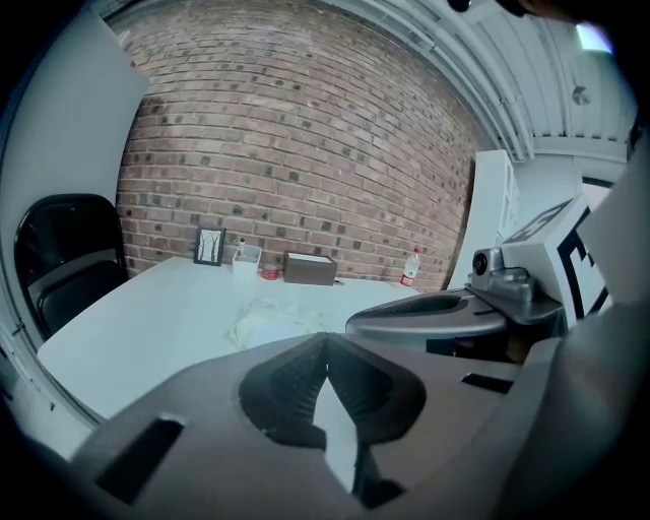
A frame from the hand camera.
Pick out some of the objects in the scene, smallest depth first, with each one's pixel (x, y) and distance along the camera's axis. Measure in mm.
- clear plastic bag: [265, 321], 241 mm
- black picture frame: [206, 252], 512 mm
- red can: [269, 271], 536 mm
- white plastic bin: [246, 260], 548 mm
- brown tissue box: [299, 268], 550 mm
- plastic bottle: [411, 267], 693 mm

